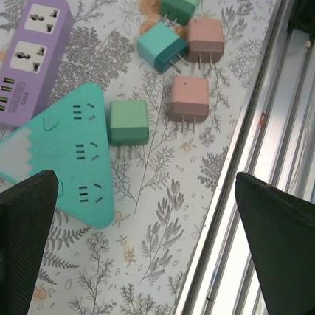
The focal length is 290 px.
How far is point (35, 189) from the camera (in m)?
0.121
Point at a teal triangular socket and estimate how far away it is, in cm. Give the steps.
Location: (60, 155)
Opposite edges: (36, 115), (111, 222)
Size in pixels = √((111 - 36)² + (222 - 115)²) = 131 px
Real size ≈ 12.9 cm
Distance = focal length × real size / size in pixels = 290 × 12.9 / 131 = 28.6 cm
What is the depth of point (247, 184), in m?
0.129
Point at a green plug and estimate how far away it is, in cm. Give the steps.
Location: (130, 121)
Opposite edges: (127, 99), (127, 145)
Size in pixels = 145 - 99 = 46 px
Real size ≈ 4.8 cm
Distance = focal length × real size / size in pixels = 290 × 4.8 / 46 = 30.3 cm
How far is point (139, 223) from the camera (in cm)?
30.7
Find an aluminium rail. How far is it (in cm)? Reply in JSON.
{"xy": [293, 110], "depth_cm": 34.5}
